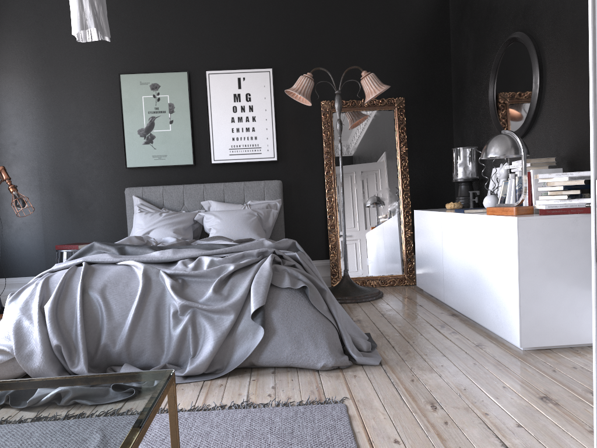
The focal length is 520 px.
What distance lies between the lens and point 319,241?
6.16 m

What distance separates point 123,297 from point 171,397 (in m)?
1.91

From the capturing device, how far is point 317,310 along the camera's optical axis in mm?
3382

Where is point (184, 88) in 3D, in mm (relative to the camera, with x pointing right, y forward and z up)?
(-1305, 5919, 1664)

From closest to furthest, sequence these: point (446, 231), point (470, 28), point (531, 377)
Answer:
point (531, 377) < point (446, 231) < point (470, 28)

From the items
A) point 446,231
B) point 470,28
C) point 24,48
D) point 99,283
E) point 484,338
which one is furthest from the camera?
point 24,48

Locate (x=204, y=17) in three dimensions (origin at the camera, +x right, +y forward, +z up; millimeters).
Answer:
(-1073, 5926, 2488)

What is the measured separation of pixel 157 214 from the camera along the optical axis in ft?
17.9

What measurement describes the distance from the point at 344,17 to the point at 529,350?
14.1 feet

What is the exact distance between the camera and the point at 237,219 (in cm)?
538

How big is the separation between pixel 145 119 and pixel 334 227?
2503 mm

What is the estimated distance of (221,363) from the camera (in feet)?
10.7

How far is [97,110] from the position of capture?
5.94m

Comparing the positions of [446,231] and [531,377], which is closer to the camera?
[531,377]

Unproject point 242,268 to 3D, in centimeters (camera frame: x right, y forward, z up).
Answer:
(-38, 351, -23)

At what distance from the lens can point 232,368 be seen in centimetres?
318

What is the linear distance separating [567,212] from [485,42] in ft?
8.33

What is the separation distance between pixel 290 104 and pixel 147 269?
3265mm

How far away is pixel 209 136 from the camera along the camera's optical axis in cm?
596

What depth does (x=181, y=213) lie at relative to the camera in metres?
5.53

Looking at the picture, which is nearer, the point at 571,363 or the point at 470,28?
the point at 571,363

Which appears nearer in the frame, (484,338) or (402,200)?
(484,338)

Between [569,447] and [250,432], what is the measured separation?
4.47 ft
